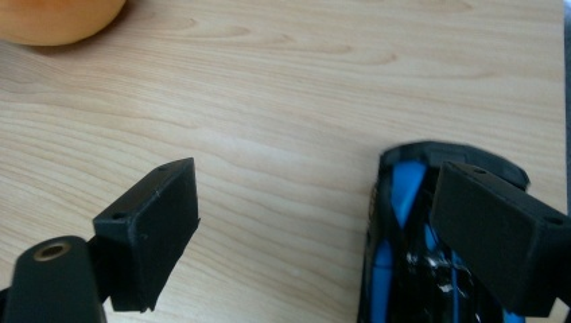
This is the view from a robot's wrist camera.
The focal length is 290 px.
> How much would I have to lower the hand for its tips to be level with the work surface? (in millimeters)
65 millimeters
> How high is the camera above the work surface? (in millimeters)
171 millimeters
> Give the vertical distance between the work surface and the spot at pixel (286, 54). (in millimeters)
0 millimeters
